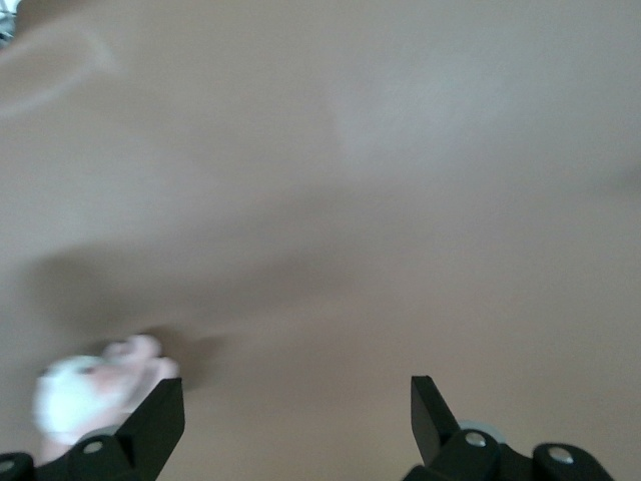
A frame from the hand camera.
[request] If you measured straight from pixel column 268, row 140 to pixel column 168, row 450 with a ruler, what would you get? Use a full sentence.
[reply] As the crow flies, pixel column 268, row 140 to pixel column 168, row 450 is 18.4 in.
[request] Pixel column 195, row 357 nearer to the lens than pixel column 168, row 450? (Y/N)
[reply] N
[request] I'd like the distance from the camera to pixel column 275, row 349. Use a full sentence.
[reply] Pixel column 275, row 349 appears at a camera distance of 24.5 in.
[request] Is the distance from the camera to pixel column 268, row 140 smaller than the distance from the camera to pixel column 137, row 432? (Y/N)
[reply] N
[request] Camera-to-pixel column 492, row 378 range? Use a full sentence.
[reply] From the viewpoint of this photo, pixel column 492, row 378 is 23.3 in away.
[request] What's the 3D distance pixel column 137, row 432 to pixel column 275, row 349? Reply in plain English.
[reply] Straight-line distance, pixel column 137, row 432 to pixel column 275, row 349: 20.6 in.
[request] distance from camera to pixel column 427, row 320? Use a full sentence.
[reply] In camera coordinates, pixel column 427, row 320 has a depth of 22.9 in.
